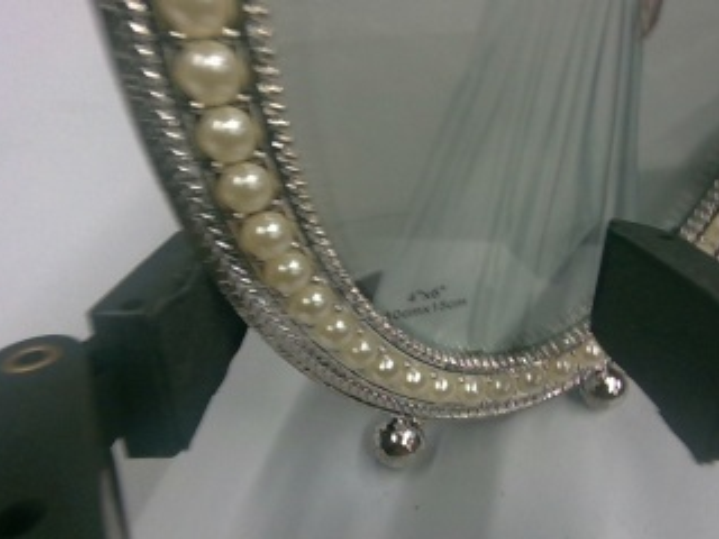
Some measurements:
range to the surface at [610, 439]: 12.2 centimeters
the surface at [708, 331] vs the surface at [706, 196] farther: the surface at [706, 196]
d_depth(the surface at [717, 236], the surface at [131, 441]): 3.7 centimeters
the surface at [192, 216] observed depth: 6.5 centimeters
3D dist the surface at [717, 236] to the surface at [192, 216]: 11.1 centimeters
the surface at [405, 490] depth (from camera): 11.4 centimeters
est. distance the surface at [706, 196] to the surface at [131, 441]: 11.8 centimeters
